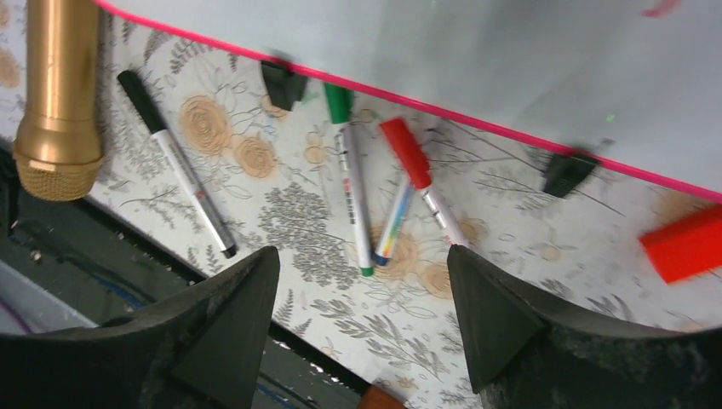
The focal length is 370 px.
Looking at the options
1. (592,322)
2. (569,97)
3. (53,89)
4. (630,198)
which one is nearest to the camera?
(592,322)

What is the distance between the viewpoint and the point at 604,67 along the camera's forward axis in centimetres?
13.5

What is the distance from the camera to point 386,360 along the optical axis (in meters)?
0.275

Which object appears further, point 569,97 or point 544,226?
point 544,226

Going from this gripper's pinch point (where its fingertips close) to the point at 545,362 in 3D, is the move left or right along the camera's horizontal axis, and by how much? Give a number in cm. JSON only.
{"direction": "right", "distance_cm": 3.6}

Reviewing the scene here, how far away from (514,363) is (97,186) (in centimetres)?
33.0

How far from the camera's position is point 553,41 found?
0.137 m

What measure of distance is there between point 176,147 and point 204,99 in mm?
44

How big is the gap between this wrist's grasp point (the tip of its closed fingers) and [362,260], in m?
0.089

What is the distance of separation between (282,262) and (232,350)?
0.570 ft

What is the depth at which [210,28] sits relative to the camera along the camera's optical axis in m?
0.187

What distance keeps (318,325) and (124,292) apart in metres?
0.189

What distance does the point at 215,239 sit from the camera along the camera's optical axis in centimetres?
26.8

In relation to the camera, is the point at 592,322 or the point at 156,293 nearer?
the point at 592,322

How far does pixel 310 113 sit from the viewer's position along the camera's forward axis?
222 mm

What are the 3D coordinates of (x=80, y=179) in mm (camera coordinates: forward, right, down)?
(256, -199, -21)

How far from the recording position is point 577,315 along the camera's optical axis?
3.14 inches

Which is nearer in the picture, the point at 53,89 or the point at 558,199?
the point at 558,199

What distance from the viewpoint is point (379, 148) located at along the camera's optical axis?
21.8 centimetres

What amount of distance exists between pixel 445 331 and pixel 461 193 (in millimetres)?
100

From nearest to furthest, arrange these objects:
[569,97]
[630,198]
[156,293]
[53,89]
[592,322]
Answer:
[592,322], [569,97], [630,198], [53,89], [156,293]

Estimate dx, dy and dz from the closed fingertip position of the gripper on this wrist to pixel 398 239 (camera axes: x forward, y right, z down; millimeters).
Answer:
(86, 23, 1)

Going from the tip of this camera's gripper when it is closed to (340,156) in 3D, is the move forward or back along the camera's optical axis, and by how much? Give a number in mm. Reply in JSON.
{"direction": "forward", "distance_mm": 72}

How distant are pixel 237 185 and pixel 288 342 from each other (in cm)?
13.4

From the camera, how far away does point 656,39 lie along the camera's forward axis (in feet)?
0.416

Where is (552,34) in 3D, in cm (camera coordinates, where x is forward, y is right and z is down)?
(13.6, 7.0, -6.5)

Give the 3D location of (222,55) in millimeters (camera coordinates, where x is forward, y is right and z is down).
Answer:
(224, -87, -94)
